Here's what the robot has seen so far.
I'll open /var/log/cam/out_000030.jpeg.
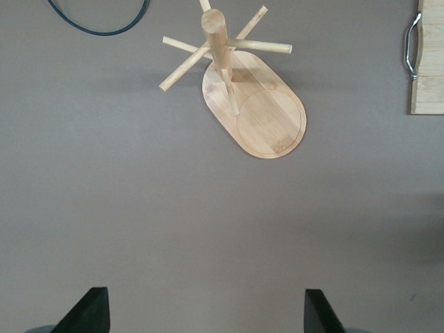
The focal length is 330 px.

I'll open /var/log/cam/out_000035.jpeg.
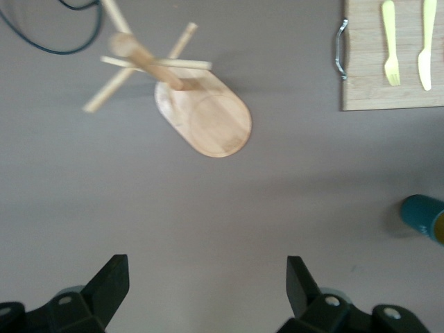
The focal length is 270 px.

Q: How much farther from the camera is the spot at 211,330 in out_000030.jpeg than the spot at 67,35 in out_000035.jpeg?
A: 4.8 inches
